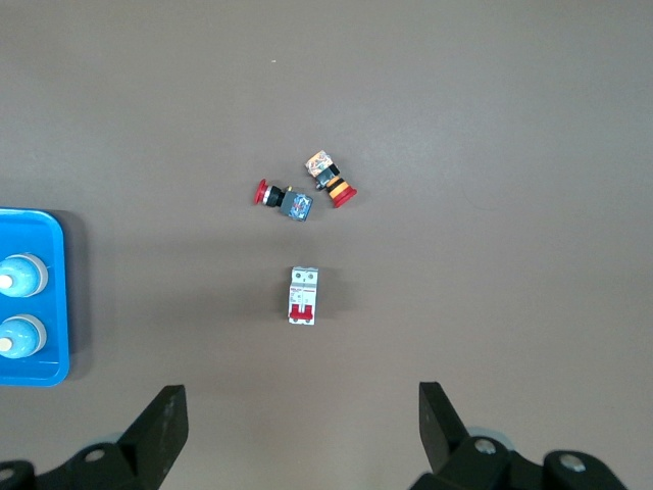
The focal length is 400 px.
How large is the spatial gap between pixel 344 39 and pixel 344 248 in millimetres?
291

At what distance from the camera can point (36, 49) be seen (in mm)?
542

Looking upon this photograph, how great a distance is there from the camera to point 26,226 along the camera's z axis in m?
0.575

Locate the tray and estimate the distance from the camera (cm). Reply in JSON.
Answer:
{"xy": [46, 361], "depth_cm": 59.9}

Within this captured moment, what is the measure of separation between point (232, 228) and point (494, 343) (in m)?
0.435

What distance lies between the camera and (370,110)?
1.819 feet

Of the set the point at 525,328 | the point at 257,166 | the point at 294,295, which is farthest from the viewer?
the point at 525,328

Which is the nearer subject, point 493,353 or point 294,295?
point 294,295

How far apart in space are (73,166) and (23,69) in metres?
0.144

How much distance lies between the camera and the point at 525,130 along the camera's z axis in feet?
1.833

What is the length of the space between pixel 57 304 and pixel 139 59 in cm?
36.7

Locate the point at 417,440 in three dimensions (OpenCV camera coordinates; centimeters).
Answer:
(14.3, 31.1, 62.9)

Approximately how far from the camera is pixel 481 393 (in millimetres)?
618

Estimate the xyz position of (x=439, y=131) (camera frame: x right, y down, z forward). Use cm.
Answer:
(15.7, -16.4, 55.9)

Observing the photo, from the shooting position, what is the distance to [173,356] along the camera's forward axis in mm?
608

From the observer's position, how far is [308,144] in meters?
0.561

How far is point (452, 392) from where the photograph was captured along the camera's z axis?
0.617m

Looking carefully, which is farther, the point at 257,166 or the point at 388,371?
the point at 388,371
